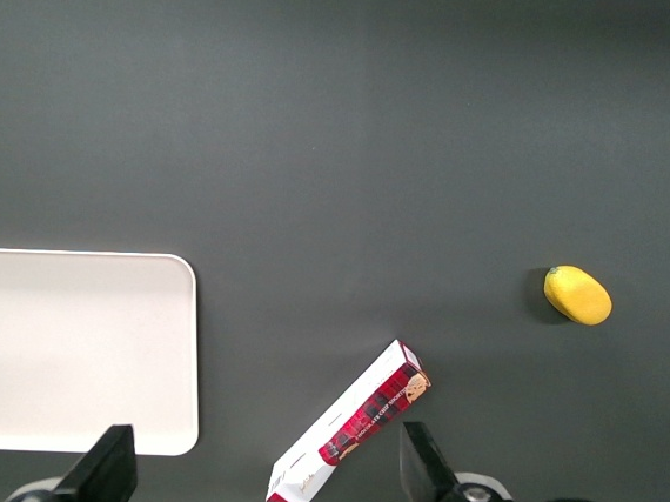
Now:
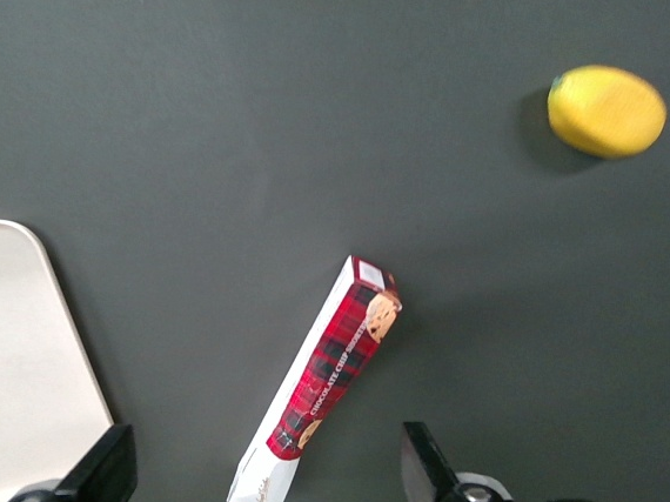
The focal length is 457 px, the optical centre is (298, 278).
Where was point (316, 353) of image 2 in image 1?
[369, 400]
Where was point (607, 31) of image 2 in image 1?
[589, 245]
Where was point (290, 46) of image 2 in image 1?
[397, 200]
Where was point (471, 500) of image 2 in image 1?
on the gripper
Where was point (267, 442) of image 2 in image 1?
[319, 450]
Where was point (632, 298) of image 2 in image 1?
[572, 414]
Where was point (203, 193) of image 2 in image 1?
[312, 273]
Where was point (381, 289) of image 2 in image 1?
[419, 370]
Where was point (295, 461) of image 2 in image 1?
[334, 467]
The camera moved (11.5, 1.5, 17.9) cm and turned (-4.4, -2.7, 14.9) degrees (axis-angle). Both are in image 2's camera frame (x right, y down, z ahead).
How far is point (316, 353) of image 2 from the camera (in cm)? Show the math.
Match in image 1: (369, 400)
Lens distortion: small
Without the rotation = (369, 400) rotated by (4.4, 2.7, -14.9) degrees = (414, 340)
Parallax in x = 414 − 316 = 98 px
Pixels from centre = 414 − 298 = 116 px
Depth = (focal length × move right − pixels from centre × move ahead) ÷ parallax = (457 × 11.5 − 116 × 17.9) ÷ 98 = (5255.5 − 2076.4) ÷ 98 = 3179.1 ÷ 98 = 32.4 cm
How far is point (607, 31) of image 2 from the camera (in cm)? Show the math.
Match in image 1: (589, 245)
Lens distortion: small
Without the rotation = (589, 245) rotated by (4.4, 2.7, -14.9) degrees = (601, 128)
Parallax in y = 128 − 31 = 97 px
Pixels from centre = 128 − 278 = -150 px
Depth = (focal length × move down − pixels from centre × move ahead) ÷ parallax = (457 × 1.5 − (-150) × 17.9) ÷ 97 = (685.5 − (-2685)) ÷ 97 = 3370.5 ÷ 97 = 34.7 cm
